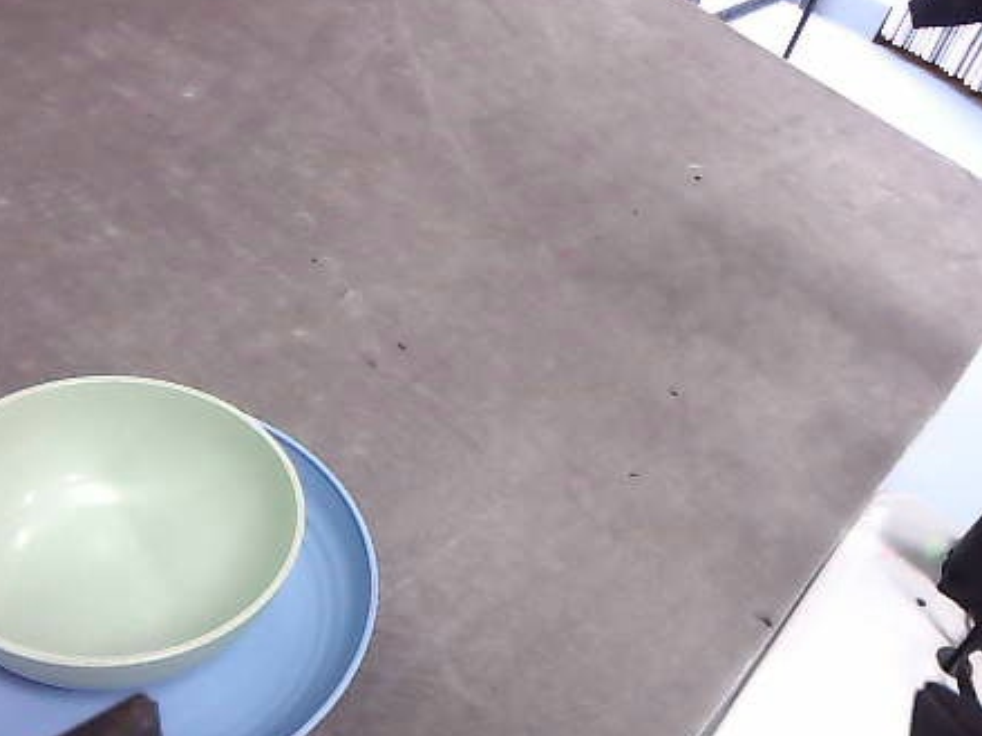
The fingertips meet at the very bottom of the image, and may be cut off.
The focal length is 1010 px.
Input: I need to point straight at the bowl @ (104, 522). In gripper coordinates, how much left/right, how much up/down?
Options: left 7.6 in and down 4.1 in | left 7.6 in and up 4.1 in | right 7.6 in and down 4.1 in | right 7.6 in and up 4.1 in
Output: left 7.6 in and down 4.1 in
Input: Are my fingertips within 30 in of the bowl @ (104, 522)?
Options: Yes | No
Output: Yes
